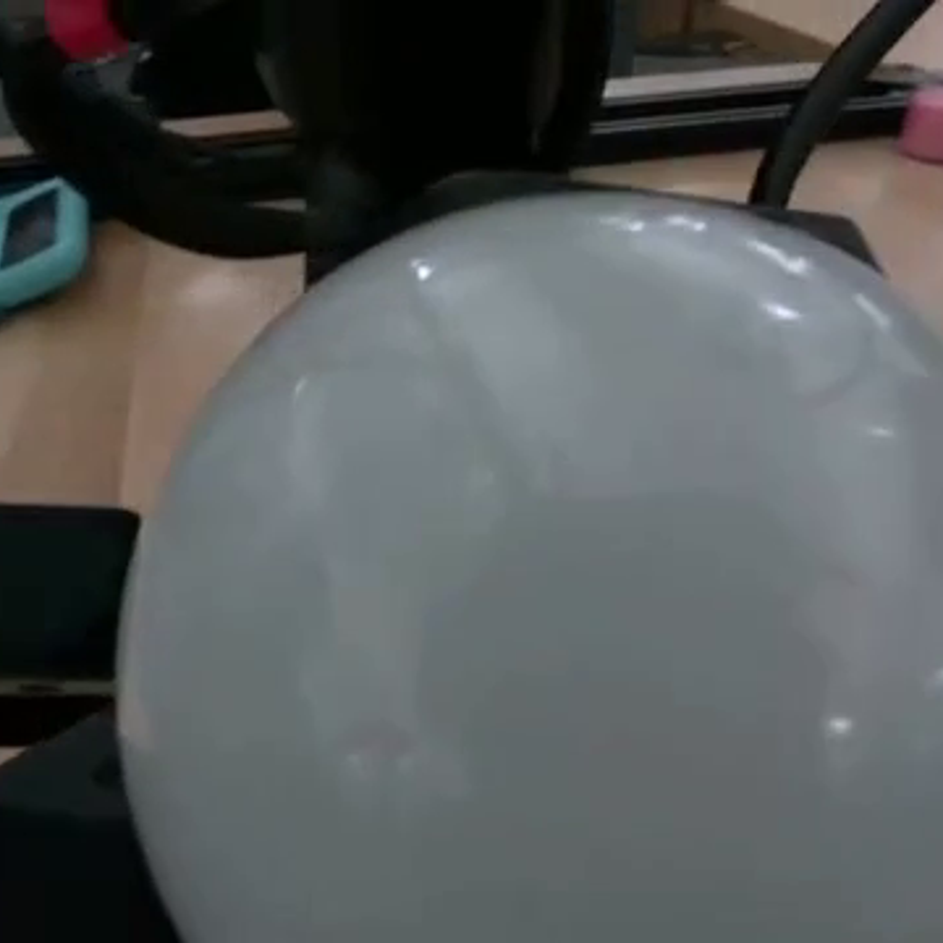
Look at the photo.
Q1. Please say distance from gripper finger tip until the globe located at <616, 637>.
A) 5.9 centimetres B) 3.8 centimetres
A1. A

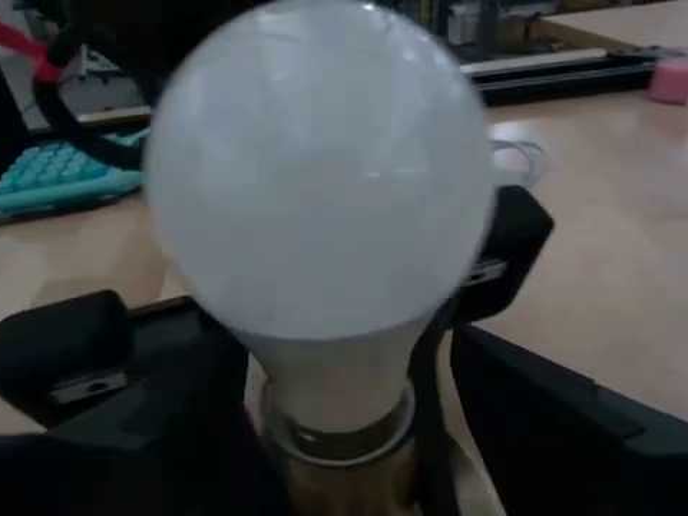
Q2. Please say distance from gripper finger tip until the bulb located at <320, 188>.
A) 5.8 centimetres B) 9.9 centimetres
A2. A

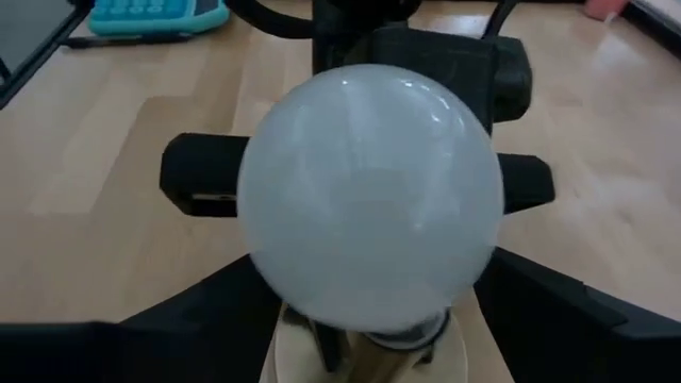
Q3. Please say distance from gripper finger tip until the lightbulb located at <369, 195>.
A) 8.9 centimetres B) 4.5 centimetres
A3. B

